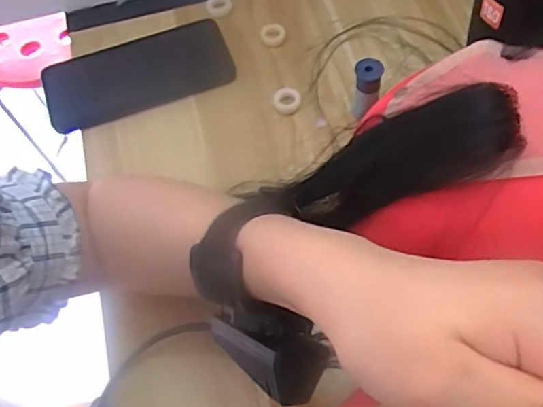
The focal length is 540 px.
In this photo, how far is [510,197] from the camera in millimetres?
291

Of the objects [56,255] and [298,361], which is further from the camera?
[56,255]

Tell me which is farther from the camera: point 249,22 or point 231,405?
point 249,22

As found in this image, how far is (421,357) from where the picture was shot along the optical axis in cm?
16.4

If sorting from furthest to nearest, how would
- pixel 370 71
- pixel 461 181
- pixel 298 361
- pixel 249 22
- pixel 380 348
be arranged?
pixel 249 22 > pixel 370 71 > pixel 461 181 > pixel 298 361 > pixel 380 348

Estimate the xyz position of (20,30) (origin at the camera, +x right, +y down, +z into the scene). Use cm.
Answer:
(-43.9, -30.2, 100.4)

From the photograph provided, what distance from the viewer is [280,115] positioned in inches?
18.51

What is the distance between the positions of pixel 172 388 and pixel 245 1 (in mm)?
365

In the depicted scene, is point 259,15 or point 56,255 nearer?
point 56,255

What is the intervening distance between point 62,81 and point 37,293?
10.23 inches

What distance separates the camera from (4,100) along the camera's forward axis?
1.01 meters

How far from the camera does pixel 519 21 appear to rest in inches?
14.19

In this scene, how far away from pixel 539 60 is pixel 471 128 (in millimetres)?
70

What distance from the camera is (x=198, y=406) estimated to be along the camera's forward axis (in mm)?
359

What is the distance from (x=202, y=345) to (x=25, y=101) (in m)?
0.79

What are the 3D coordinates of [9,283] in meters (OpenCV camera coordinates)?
(-0.124, 0.038, 0.268)

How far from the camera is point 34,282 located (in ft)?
0.97

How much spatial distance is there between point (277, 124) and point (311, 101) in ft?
0.12

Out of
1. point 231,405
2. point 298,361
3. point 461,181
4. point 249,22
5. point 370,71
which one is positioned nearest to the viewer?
point 298,361

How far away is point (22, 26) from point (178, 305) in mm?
834

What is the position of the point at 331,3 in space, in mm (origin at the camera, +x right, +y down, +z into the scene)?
(58, -191, 524)

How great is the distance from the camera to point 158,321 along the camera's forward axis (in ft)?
1.18

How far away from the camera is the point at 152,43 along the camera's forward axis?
0.52 metres
